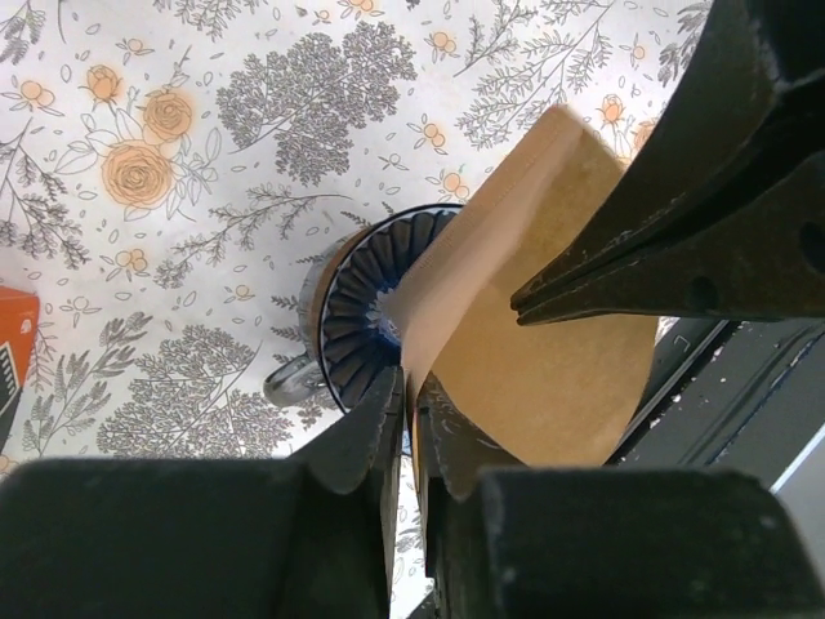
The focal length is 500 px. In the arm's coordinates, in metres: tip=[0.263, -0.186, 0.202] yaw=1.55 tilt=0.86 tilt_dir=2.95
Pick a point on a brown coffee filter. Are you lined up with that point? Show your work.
Brown coffee filter: pixel (551, 390)
Going straight down, the gripper lands at: (407, 379)
Gap right in the image ~ 0.050 m
Gap up in the image ~ -0.006 m
Image right, in the arm's axes = (cos(yaw), sin(yaw)) = (cos(1.55), sin(1.55)) = (0.021, 1.000)
Image up, in the arm's axes = (-sin(yaw), cos(yaw)) = (-1.000, 0.021)
Move = gap right * image right + gap up * image up = 0.050 * (0.021, 1.000) + (-0.006) * (-1.000, 0.021) = (0.007, 0.050) m
Goal = tip + move = (0.263, -0.186) + (0.007, 0.050) = (0.270, -0.136) m
Distance to move = sqrt(0.007**2 + 0.050**2) = 0.050 m
Lined up (within 0.02 m)? 0.050 >= 0.02, so no
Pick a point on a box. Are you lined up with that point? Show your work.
Box: pixel (18, 306)
Going straight down, the gripper lands at: (407, 379)
Gap right in the image ~ -0.187 m
Gap up in the image ~ 0.017 m
Image right, in the arm's axes = (cos(yaw), sin(yaw)) = (cos(1.55), sin(1.55)) = (0.021, 1.000)
Image up, in the arm's axes = (-sin(yaw), cos(yaw)) = (-1.000, 0.021)
Move = gap right * image right + gap up * image up = -0.187 * (0.021, 1.000) + 0.017 * (-1.000, 0.021) = (-0.021, -0.187) m
Goal = tip + move = (0.263, -0.186) + (-0.021, -0.187) = (0.242, -0.373) m
Distance to move = sqrt((-0.021)**2 + (-0.187)**2) = 0.188 m
Lined up (within 0.02 m)? 0.188 >= 0.02, so no
